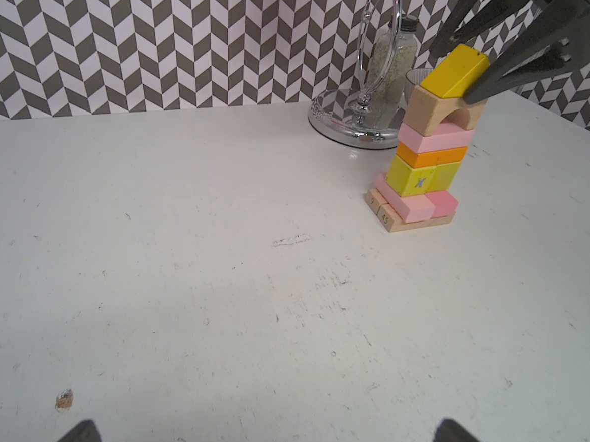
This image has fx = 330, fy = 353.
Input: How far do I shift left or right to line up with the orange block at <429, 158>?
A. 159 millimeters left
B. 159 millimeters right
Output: B
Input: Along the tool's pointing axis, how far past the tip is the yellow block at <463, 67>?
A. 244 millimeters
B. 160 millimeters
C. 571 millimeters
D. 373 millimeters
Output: A
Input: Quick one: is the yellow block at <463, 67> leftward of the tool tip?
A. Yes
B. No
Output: B
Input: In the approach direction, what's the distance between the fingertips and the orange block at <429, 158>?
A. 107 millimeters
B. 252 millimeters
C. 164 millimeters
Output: B
